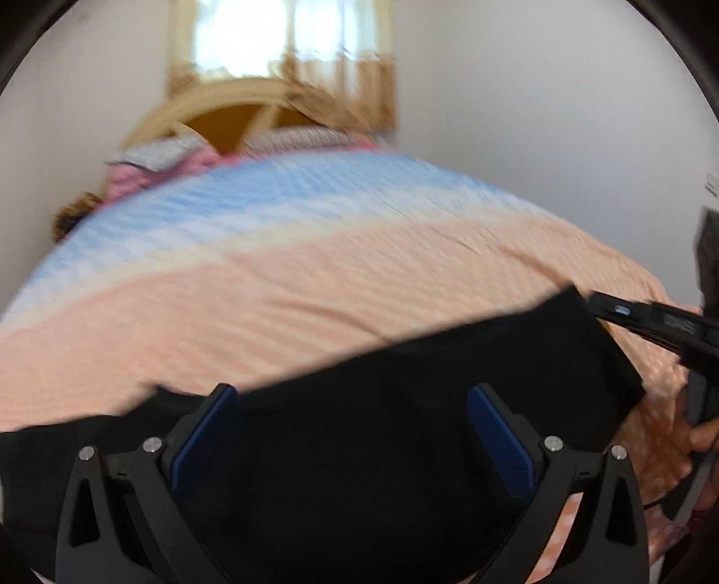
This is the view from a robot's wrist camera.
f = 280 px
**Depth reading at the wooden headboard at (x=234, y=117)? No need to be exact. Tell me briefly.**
4 ft.

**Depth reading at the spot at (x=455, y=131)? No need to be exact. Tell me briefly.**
4 ft.

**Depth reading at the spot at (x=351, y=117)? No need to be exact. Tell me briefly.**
5 ft.

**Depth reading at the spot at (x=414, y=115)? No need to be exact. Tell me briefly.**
5 ft.

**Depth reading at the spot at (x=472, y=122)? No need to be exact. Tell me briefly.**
4 ft.

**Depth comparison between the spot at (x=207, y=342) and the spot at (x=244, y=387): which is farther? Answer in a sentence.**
My answer is the spot at (x=207, y=342).

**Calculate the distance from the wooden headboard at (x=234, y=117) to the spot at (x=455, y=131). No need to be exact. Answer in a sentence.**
That's roughly 4 ft.

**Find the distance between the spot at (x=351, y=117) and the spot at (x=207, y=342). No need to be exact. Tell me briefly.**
Somewhere around 6 ft.

